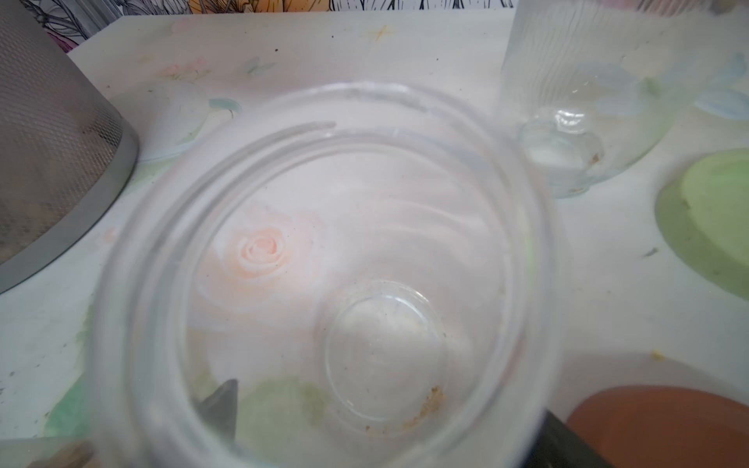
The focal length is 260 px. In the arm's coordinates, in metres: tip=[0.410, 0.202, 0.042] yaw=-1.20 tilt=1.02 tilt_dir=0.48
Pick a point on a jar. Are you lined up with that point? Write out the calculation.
Jar: pixel (331, 268)
Spot straight below the gripper: (381, 398)
Error right in the picture ≈ -0.029 m
Error up in the picture ≈ 0.065 m
Picture right, in the arm's axes = (cos(yaw), sin(yaw)) = (cos(-1.20), sin(-1.20)) = (0.362, -0.932)
Picture up, in the arm's axes = (-sin(yaw), cos(yaw)) = (0.932, 0.362)
Move = error right × picture right + error up × picture up = -0.029 × (0.362, -0.932) + 0.065 × (0.932, 0.362) = (0.050, 0.051) m
Target = tip + move = (0.410, 0.202) + (0.050, 0.051) = (0.460, 0.253) m
Length of the move = √(0.050² + 0.051²) = 0.071 m
Lined up (within 0.02 m)? 0.071 ≥ 0.02, so no
